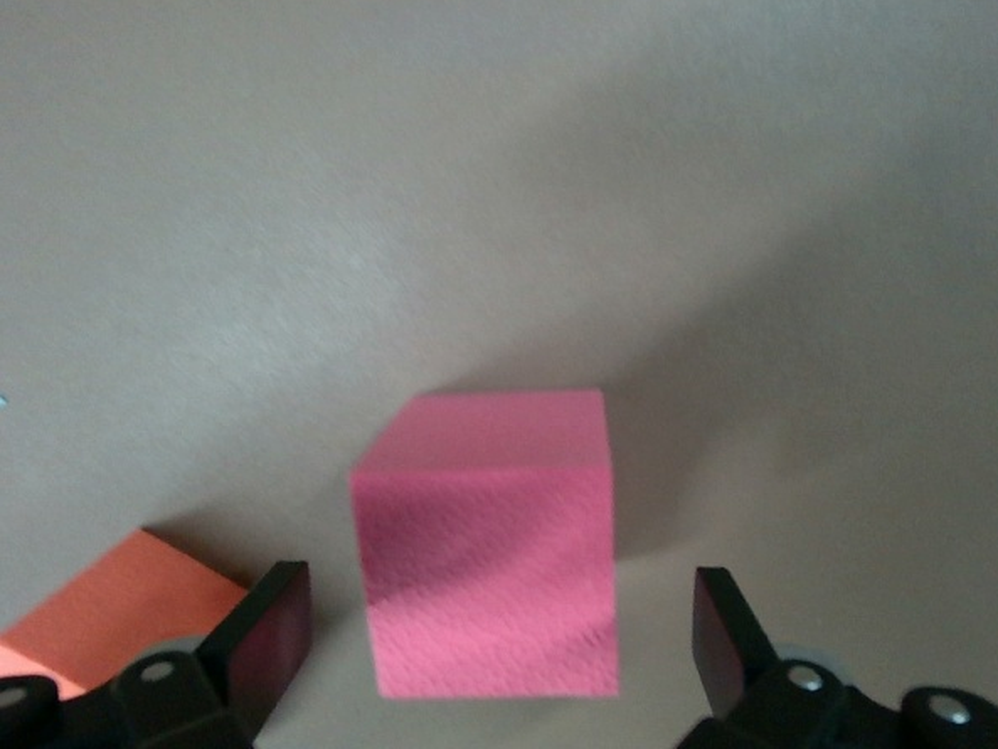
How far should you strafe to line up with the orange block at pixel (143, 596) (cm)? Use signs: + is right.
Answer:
-10.9
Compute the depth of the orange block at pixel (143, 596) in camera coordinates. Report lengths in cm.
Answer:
19.3
